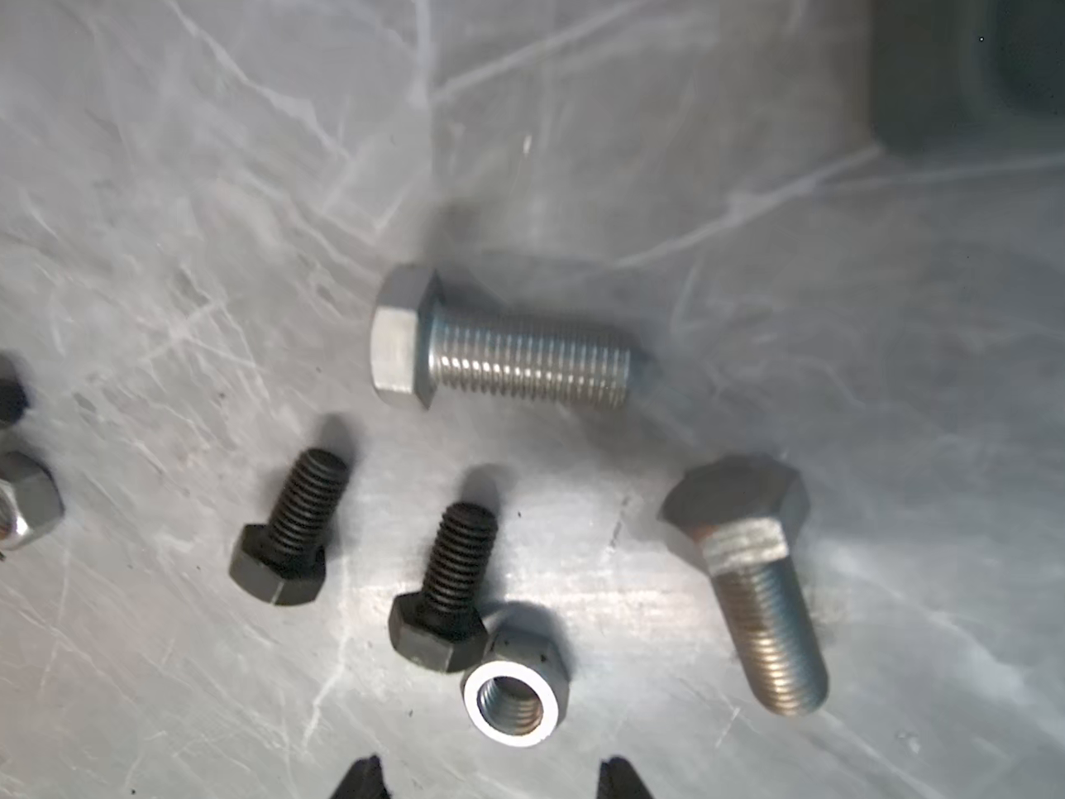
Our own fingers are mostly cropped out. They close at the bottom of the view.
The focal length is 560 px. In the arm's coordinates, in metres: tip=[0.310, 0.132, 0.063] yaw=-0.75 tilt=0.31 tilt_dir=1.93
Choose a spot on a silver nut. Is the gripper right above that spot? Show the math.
Silver nut: at (514, 701)
Where the gripper would land: (537, 626)
Offset right in the picture ≈ -0.005 m
Offset up in the picture ≈ -0.020 m
Picture right, in the arm's axes = (cos(yaw), sin(yaw)) = (cos(-0.75), sin(-0.75)) = (0.732, -0.682)
Picture up, in the arm's axes = (-sin(yaw), cos(yaw)) = (0.682, 0.732)
Move = offset right × picture right + offset up × picture up = -0.005 × (0.732, -0.682) + (-0.020) × (0.682, 0.732) = (-0.017, -0.011) m
New position = tip + move = (0.310, 0.132) + (-0.017, -0.011) = (0.293, 0.121) m
Length of the move = √((-0.017)² + (-0.011)²) = 0.02025 m
Lined up (within 0.02 m)? 0.02025 ≥ 0.02, so no
